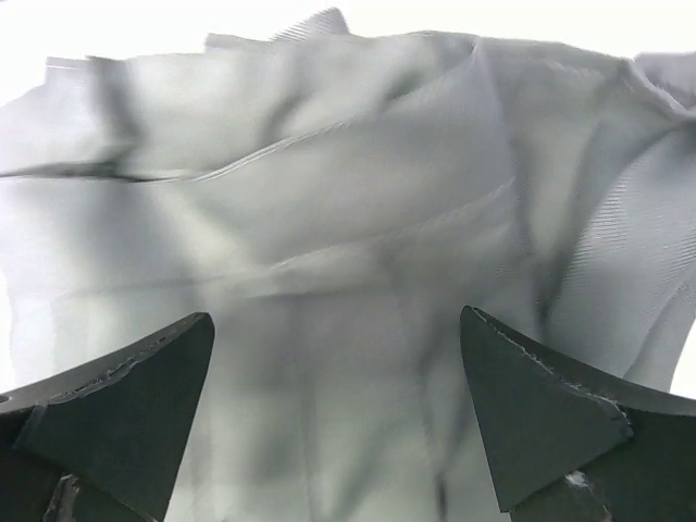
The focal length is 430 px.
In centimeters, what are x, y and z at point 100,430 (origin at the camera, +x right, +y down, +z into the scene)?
(-4.9, 3.2, 8.3)

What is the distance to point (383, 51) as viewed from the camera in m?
0.16

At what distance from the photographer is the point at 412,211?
159mm

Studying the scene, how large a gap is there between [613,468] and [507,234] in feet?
0.34

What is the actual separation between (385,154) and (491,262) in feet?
0.18

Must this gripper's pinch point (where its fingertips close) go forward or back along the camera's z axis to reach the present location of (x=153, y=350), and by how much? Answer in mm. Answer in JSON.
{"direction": "back", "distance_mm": 43}

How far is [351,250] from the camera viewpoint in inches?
6.40

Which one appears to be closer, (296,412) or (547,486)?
(547,486)

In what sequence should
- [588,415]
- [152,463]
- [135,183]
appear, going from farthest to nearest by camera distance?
[135,183] → [152,463] → [588,415]

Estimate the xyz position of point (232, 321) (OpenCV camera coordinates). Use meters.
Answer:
(-0.047, 0.023, 0.172)

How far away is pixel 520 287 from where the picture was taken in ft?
0.51

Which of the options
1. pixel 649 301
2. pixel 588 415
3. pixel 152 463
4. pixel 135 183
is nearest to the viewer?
pixel 588 415

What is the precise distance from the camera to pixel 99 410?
3.26 inches

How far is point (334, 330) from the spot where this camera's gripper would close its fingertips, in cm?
2.0

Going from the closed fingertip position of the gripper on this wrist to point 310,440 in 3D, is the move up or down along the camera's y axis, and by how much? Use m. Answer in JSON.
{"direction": "down", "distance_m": 0.050}

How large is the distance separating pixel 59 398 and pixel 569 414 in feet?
0.30

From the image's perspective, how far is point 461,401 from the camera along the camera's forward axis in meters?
0.16

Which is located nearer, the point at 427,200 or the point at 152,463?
the point at 152,463

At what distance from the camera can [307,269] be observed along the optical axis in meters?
0.17

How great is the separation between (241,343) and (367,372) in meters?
0.05

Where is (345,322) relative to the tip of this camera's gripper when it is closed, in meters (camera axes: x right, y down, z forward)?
(0.003, 0.003, 0.018)

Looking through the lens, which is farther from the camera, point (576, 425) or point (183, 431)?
point (183, 431)

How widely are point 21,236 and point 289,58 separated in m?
0.13

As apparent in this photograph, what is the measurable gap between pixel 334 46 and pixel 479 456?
166 millimetres

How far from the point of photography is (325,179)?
0.534 ft

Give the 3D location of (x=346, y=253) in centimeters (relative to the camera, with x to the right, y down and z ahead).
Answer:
(-0.1, -0.4, 16.3)

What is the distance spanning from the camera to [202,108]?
177 mm
